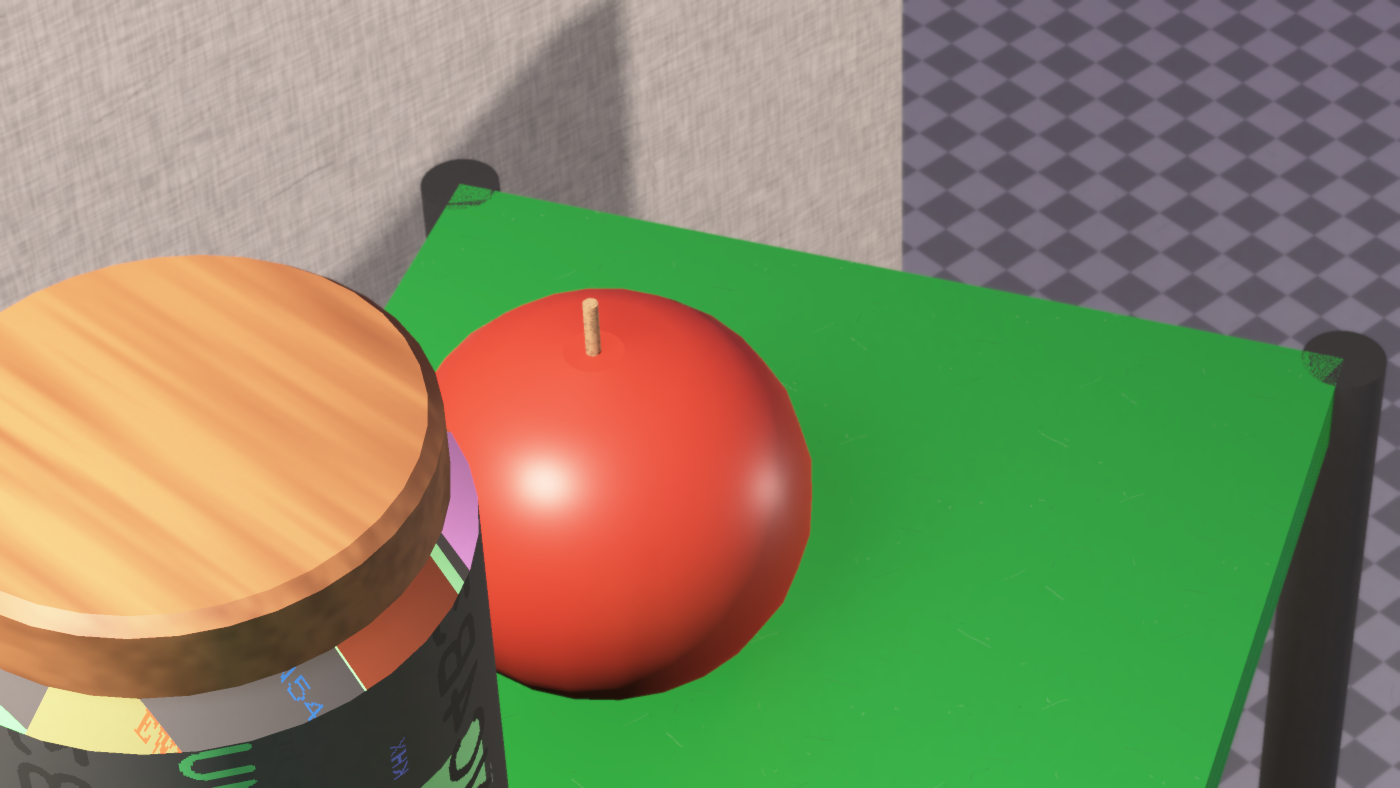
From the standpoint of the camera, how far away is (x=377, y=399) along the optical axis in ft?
1.61

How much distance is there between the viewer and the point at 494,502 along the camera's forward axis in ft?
1.93

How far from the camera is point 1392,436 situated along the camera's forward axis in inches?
110.21

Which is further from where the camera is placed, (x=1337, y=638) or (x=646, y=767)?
(x=1337, y=638)

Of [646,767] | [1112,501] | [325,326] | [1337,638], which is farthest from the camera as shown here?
[1337,638]

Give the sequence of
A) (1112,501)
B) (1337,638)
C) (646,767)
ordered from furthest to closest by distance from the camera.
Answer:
1. (1337,638)
2. (1112,501)
3. (646,767)

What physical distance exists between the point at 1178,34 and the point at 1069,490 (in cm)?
255.3

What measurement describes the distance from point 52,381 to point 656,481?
0.12 meters

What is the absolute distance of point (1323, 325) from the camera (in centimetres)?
289.3

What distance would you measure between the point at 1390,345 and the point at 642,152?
1.59m

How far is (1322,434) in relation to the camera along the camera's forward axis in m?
0.67

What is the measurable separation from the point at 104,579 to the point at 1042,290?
2.49 meters

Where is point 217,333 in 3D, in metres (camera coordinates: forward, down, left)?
(0.503, -0.008, 0.065)

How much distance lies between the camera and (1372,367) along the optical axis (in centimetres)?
68.1

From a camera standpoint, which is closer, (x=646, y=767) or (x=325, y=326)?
(x=325, y=326)

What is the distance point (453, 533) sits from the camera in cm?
49.8

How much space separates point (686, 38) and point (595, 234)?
0.65 meters

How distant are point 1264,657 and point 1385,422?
10.46 inches

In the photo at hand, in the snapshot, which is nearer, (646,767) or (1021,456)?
(646,767)

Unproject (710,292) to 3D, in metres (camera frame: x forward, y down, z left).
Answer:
(0.702, -0.019, -0.002)

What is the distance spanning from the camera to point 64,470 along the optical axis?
485 millimetres

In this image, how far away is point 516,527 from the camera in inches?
23.08

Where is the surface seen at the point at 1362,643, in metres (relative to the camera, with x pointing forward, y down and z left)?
(2.645, 0.177, -0.470)
